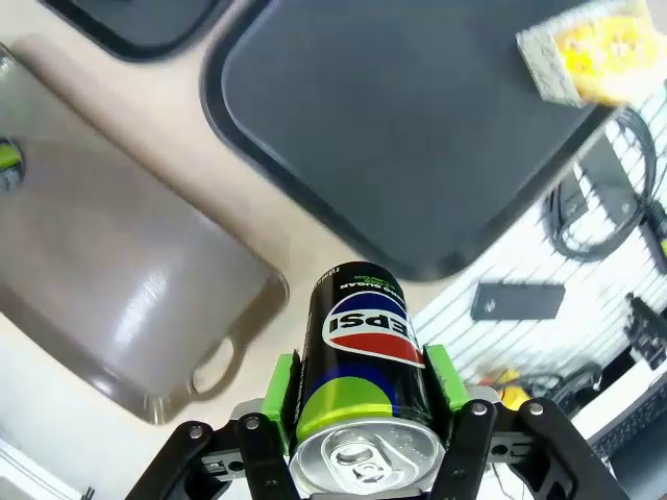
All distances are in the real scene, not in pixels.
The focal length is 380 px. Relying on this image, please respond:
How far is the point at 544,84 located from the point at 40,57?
16.76 inches

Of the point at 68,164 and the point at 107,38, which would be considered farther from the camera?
the point at 68,164

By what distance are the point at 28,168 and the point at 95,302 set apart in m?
0.156

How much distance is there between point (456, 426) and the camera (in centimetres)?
9.4

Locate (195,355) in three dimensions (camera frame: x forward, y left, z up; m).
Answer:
(0.369, 0.144, -0.105)

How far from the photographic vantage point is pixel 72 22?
21.4 cm

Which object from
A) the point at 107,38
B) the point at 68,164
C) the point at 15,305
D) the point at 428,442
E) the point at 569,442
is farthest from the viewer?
the point at 15,305

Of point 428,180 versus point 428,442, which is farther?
point 428,180

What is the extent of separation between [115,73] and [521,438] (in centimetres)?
33.9

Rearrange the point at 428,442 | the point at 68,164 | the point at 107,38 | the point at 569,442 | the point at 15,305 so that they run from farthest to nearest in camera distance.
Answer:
the point at 15,305, the point at 68,164, the point at 107,38, the point at 428,442, the point at 569,442

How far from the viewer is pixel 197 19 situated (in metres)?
0.228

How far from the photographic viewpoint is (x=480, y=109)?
0.862 ft

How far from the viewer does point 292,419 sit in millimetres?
116

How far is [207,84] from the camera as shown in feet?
0.825

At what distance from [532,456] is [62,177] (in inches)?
15.06

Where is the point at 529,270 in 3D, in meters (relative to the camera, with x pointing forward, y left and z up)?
(0.503, -0.287, -0.022)

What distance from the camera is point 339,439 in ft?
0.338

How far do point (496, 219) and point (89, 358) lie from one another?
467 mm

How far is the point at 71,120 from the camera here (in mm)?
255

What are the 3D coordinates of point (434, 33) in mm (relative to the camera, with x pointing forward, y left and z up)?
(236, -73, 161)

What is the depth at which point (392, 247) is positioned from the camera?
1.037 feet

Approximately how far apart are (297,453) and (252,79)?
0.246 m
